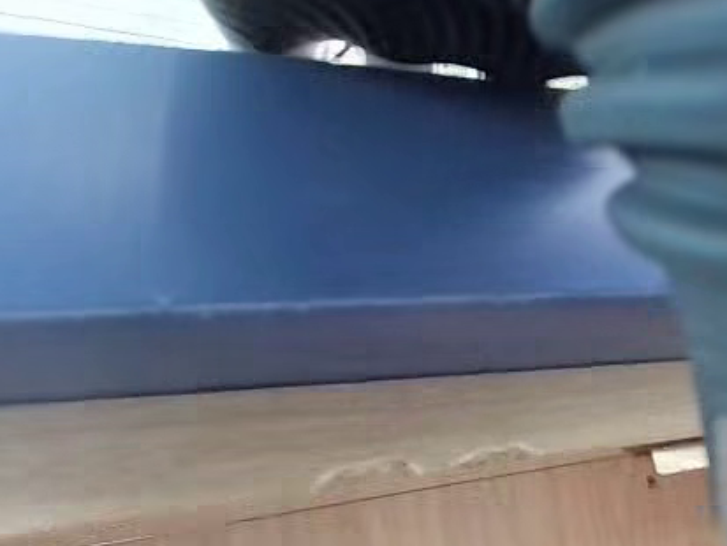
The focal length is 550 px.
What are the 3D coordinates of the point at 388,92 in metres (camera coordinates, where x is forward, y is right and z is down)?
(0.092, 0.004, -0.028)

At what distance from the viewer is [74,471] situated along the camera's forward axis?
0.08m

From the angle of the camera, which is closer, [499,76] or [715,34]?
[715,34]

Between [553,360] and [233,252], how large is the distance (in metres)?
0.05

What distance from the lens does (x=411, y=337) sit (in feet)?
0.23

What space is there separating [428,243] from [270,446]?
40mm

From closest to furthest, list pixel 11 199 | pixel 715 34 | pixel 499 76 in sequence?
pixel 715 34, pixel 11 199, pixel 499 76

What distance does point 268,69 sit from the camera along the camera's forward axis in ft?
0.29

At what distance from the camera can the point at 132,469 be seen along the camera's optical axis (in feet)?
0.27

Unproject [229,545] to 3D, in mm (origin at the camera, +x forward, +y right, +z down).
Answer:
(339, -82, 168)

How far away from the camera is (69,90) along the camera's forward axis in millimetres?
78

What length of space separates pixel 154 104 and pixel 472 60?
0.05m

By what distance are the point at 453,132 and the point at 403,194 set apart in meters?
0.02

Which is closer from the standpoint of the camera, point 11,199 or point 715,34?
point 715,34

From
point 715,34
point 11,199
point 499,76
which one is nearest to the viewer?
point 715,34

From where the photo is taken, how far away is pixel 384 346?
71mm

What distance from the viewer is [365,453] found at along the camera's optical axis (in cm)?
9.2

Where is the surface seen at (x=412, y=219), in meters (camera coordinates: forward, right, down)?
(0.074, 0.007, -0.007)

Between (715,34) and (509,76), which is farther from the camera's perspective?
(509,76)

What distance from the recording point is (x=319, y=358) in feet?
0.23

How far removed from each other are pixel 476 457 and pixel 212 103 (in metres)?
0.07

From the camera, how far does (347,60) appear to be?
0.10 m
